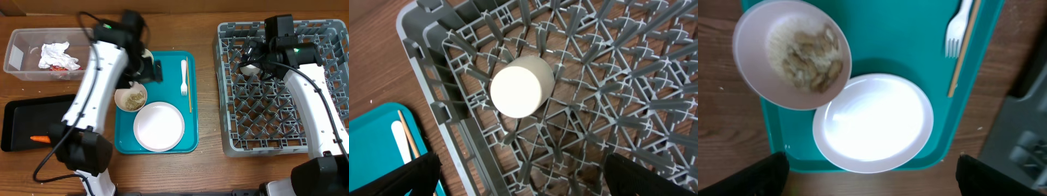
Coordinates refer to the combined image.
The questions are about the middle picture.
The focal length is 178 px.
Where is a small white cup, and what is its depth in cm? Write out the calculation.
Pixel: (520, 86)
Endpoints: (504, 67), (541, 105)
Apparent size = sqrt((541 - 504)**2 + (105 - 67)**2) = 53 px
Physical size ~ 5.6 cm
Depth = focal length * physical size / apparent size = 178 * 5.6 / 53 = 18.8 cm
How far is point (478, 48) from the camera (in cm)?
31.6
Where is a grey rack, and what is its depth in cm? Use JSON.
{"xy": [632, 82], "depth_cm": 27.3}
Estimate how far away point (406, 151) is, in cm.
31.5
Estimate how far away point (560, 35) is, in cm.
29.7
